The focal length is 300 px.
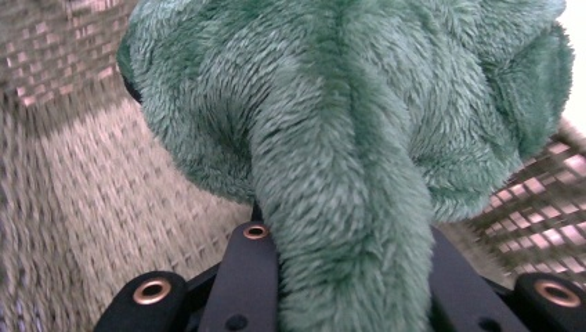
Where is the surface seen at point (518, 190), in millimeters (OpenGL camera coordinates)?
(118, -13, -156)

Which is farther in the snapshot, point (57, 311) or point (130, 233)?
point (130, 233)

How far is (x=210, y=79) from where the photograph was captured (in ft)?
0.254

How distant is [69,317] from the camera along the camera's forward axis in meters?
0.185

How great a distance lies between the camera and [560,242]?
0.153 meters

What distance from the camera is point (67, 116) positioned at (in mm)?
262

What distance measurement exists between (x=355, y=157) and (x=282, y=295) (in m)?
0.034

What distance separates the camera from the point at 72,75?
26.2 centimetres

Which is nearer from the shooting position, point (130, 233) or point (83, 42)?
point (130, 233)

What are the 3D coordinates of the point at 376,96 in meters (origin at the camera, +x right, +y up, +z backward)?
(0.019, 0.016, -0.070)

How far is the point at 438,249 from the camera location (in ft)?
0.242

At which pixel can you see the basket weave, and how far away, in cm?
[83, 192], 23.3 cm

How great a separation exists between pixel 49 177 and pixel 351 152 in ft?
0.885

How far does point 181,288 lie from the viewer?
0.213 ft

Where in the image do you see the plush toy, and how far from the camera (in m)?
(346, 228), 0.062 m

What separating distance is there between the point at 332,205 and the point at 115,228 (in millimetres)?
214

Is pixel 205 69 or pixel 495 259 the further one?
pixel 495 259

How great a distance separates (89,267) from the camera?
209 mm

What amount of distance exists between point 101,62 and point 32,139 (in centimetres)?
8.6
